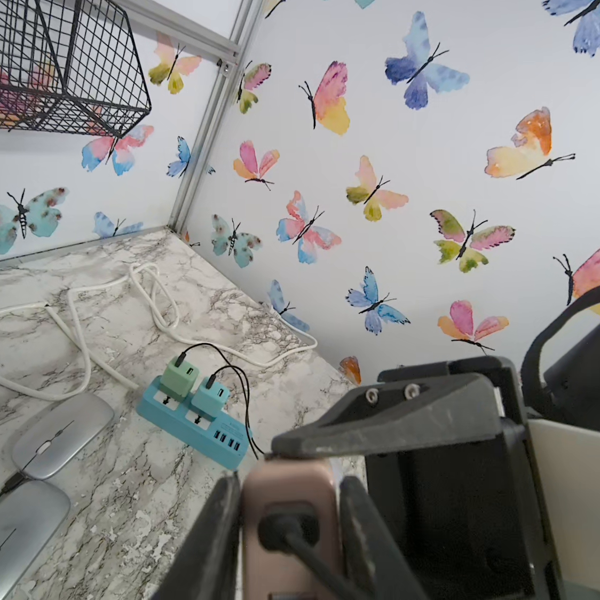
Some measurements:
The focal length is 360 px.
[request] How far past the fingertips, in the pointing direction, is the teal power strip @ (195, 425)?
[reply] approx. 29.1 cm
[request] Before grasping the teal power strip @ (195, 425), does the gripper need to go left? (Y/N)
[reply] Y
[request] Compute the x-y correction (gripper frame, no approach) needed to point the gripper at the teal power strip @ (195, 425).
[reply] left: 12.0 cm, then down: 28.8 cm
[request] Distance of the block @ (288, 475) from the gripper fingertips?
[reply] approx. 1.2 cm
